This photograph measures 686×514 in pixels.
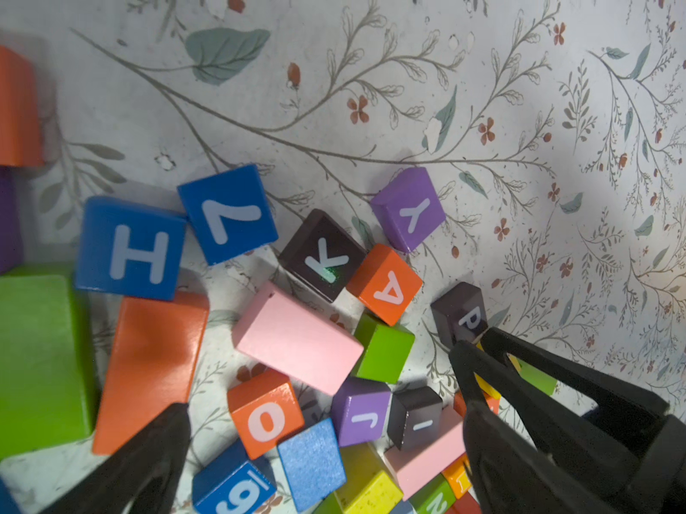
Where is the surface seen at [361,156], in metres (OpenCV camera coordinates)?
(0.009, -0.047, 0.142)

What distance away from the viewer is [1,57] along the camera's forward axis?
0.074 metres

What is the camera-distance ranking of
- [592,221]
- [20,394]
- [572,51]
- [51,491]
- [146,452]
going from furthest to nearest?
[592,221], [572,51], [51,491], [20,394], [146,452]

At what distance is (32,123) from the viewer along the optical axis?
0.281ft

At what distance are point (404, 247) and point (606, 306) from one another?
26.8cm

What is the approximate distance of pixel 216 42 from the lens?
10.6cm

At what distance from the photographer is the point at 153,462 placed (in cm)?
7.2

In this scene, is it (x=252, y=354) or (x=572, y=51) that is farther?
(x=572, y=51)

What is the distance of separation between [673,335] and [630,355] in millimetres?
105

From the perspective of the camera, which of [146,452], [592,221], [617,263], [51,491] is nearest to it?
[146,452]

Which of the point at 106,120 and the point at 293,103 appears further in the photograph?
the point at 293,103

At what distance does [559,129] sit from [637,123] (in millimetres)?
99

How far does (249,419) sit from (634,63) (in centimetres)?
34.0

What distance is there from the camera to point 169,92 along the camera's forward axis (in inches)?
4.07

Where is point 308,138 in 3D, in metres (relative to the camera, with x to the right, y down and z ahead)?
(-0.016, -0.050, 0.129)

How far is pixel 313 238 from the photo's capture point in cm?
12.4

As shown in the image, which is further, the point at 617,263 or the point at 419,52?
the point at 617,263

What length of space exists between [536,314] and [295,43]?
0.249 meters

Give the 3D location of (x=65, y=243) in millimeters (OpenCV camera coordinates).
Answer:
(-100, -4, 100)

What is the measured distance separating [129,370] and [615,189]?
35.1cm

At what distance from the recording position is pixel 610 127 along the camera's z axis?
224mm

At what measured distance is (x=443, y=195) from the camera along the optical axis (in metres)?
0.169

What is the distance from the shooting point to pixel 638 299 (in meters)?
0.316
